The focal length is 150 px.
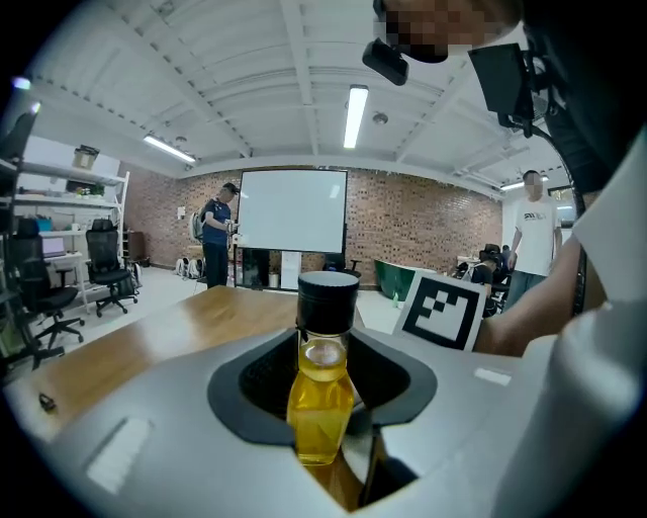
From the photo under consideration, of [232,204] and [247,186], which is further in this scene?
[232,204]

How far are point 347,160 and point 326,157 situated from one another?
0.44 m

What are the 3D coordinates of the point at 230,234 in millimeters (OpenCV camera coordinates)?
(-1021, -249, 1541)

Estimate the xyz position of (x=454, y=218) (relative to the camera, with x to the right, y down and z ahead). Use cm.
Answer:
(303.1, -89.1, 283.9)

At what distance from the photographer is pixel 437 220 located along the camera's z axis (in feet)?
9.39

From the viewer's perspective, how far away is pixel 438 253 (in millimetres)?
2905

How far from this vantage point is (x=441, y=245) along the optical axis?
2890 millimetres

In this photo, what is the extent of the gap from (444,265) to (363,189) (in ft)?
8.08

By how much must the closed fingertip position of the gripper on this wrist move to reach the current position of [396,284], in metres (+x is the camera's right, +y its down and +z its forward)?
(1.216, 0.417, 2.265)

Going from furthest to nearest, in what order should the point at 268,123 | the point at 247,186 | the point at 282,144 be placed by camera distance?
the point at 282,144 > the point at 268,123 > the point at 247,186

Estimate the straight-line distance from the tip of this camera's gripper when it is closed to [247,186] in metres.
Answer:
1.81

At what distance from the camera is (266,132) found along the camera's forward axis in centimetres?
227.7

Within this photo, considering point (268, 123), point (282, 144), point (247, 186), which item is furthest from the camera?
point (282, 144)

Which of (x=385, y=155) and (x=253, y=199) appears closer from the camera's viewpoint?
(x=253, y=199)

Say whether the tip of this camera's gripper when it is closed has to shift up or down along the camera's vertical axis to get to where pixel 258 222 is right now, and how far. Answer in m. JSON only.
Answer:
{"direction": "up", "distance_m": 0.415}

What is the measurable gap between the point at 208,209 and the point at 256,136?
1.97 m

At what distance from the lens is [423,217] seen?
2.87 metres

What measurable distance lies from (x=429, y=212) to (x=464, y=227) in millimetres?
1089

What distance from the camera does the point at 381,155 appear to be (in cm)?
282.4

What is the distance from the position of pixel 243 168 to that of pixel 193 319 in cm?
361.7

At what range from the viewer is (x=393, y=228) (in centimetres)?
290.5

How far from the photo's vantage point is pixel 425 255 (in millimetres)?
2922

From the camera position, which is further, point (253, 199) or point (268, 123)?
point (268, 123)

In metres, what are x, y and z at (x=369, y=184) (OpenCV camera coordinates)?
(0.938, -1.456, 2.855)

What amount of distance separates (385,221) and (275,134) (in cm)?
273.1

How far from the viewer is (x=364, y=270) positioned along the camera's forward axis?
9.742 ft

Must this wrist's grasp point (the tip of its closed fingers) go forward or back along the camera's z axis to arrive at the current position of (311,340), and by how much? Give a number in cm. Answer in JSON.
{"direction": "back", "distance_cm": 2.6}
